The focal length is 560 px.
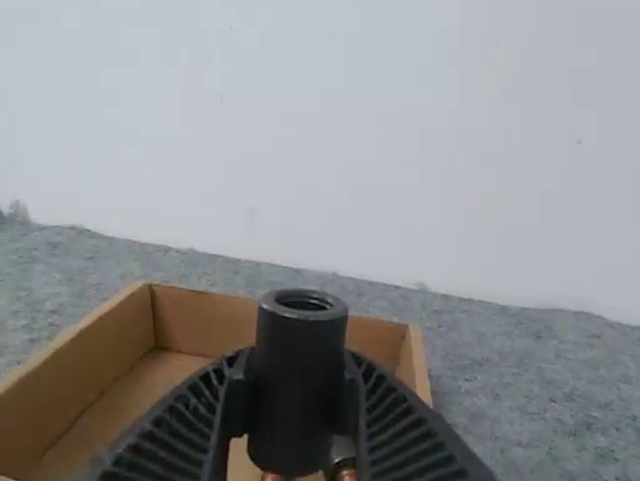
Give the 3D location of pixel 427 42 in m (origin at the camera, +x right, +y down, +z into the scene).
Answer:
(0.075, -0.137, 0.390)

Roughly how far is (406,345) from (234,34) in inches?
10.46

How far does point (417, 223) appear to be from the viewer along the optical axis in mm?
435

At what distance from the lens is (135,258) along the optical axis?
1.511 feet

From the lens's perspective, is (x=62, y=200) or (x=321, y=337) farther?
(x=62, y=200)

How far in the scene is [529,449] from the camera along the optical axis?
0.916 feet

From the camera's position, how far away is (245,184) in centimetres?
45.5

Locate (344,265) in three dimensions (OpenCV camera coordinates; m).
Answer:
(0.020, 0.021, 0.458)

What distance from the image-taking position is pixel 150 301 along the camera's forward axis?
318 millimetres

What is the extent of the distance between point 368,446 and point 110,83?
429mm

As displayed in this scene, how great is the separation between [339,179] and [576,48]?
183 mm

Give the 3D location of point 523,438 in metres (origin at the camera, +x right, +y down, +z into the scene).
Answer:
(0.103, 0.100, 0.287)

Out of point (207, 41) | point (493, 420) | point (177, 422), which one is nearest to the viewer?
point (177, 422)

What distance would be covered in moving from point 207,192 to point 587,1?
30.5 cm

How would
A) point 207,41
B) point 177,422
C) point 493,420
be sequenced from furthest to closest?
point 207,41, point 493,420, point 177,422

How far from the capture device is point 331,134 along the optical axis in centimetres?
42.8

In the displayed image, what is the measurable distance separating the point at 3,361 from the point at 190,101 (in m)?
0.232

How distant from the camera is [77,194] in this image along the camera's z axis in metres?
0.489

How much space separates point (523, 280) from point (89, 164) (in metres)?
0.368

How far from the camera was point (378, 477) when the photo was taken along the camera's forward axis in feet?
0.282

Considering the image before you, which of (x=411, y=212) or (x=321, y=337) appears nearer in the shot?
(x=321, y=337)

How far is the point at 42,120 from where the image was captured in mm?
473

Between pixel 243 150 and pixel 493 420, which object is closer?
pixel 493 420
